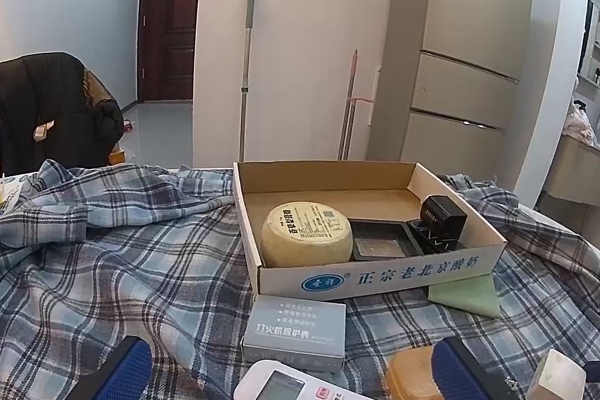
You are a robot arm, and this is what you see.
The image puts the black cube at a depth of 30.3 cm.
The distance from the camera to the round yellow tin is 24.7 cm.
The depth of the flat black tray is 32.8 cm.
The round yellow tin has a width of 7.0 cm.
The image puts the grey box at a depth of 21.0 cm.
